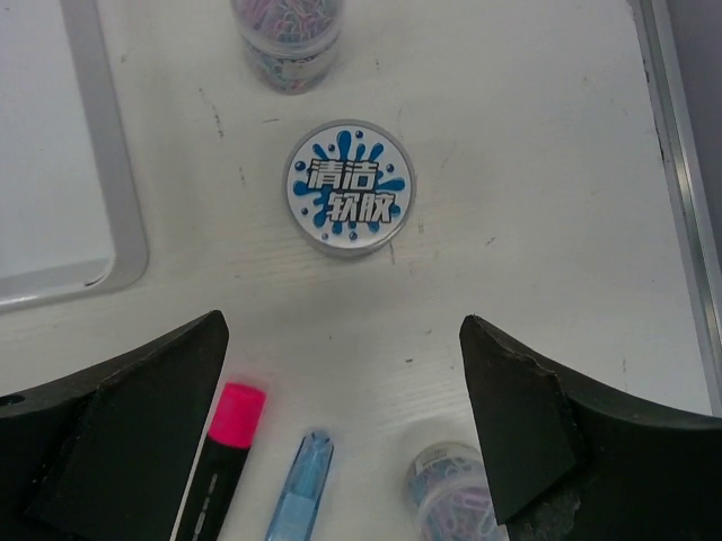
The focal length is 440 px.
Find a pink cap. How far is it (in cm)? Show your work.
Position in the image: (234, 423)
Opposite edges: (227, 446), (246, 386)
Size in pixels = sqrt((246 - 227)^2 + (446 - 386)^2) = 63 px
Physical size: about 3.6 cm
Depth = focal length * physical size / size in pixels = 440 * 3.6 / 63 = 25.1 cm
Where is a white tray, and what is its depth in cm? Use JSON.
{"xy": [71, 225], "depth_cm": 26.3}
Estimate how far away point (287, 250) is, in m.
0.275
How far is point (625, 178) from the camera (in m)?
0.286
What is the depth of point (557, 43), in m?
0.283
